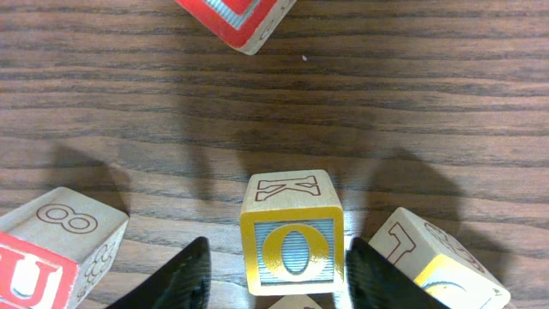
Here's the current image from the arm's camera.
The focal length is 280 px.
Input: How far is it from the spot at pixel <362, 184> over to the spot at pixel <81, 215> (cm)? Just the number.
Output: 10.4
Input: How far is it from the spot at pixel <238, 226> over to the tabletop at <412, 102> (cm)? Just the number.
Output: 8.0
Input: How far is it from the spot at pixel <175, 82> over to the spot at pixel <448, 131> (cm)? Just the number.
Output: 9.8
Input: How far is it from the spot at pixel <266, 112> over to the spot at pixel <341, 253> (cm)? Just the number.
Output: 5.3
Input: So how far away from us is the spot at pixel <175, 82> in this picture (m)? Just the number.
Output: 0.097
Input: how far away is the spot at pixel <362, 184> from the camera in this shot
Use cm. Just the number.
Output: 10.7
